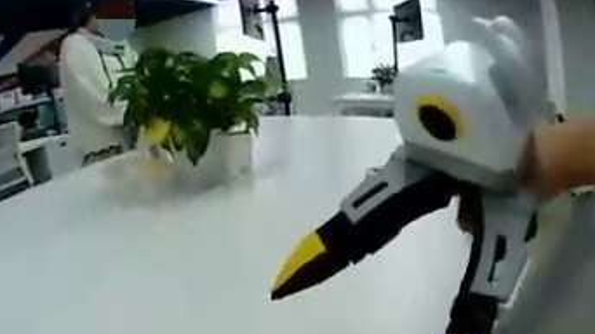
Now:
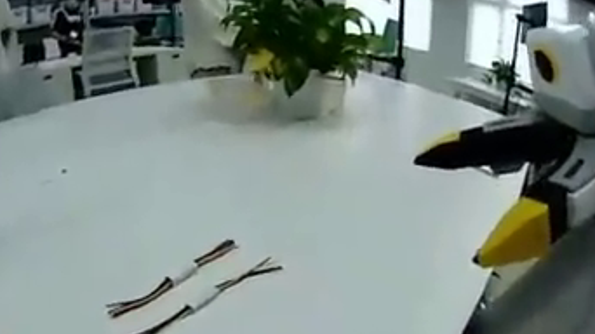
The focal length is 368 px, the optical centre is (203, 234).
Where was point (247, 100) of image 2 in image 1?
[148, 176]
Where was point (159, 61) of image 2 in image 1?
[48, 153]
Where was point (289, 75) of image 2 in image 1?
[190, 141]
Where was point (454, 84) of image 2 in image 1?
[339, 102]
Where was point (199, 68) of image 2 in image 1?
[89, 153]
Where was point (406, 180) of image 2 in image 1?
hidden
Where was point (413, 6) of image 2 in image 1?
[286, 37]
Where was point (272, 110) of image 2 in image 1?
[176, 182]
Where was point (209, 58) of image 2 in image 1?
[98, 140]
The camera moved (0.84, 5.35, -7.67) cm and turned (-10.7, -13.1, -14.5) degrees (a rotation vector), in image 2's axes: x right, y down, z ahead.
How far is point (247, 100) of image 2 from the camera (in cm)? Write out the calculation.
In image 1: (148, 176)
Lens distortion: too large to triangulate
Depth ~ 87.0 cm
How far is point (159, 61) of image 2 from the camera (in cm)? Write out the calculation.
In image 1: (48, 153)
Lens distortion: too large to triangulate
Depth ~ 324.7 cm
